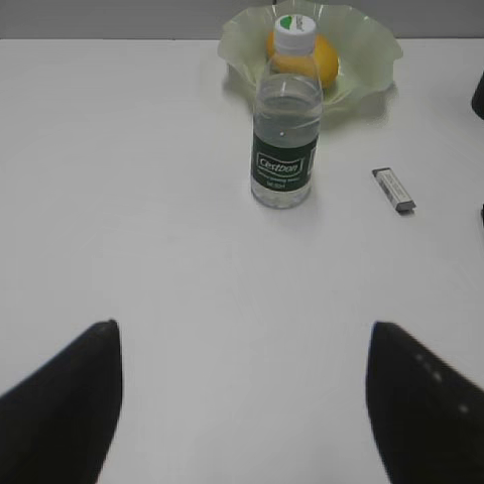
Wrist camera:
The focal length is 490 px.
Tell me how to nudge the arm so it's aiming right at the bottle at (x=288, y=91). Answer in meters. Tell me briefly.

Just 0.041 m right and 0.033 m up.

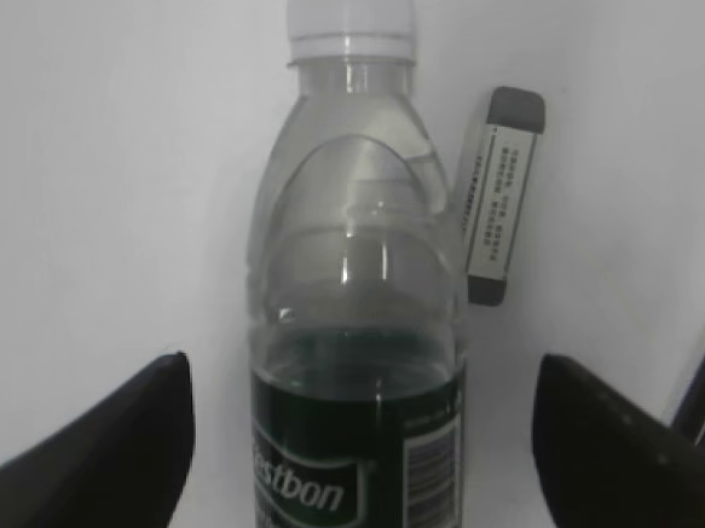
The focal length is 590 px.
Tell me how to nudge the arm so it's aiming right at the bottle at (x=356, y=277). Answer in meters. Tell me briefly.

Just 0.001 m left and 0.016 m up.

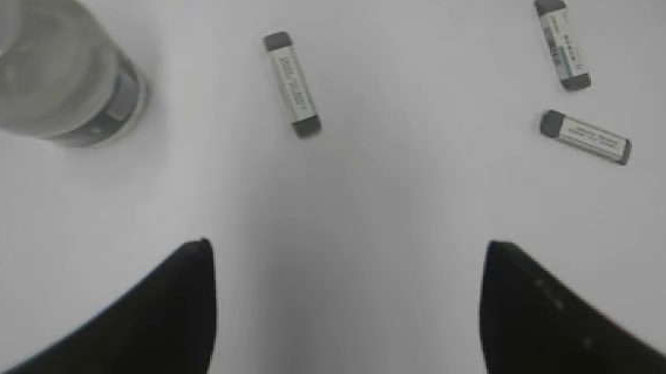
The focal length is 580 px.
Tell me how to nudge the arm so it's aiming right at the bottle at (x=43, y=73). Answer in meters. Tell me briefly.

Just 0.105 m left and 0.021 m up.

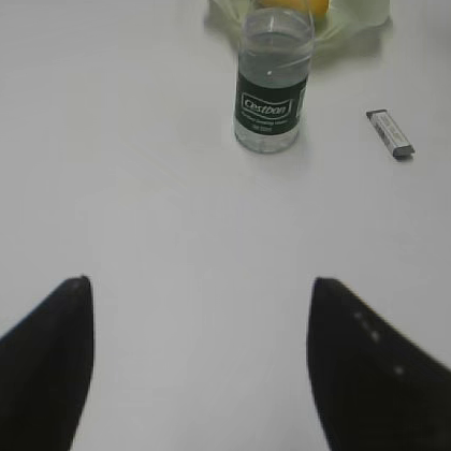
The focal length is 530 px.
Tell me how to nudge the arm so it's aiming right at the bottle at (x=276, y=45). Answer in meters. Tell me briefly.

Just 0.062 m right and 0.025 m up.

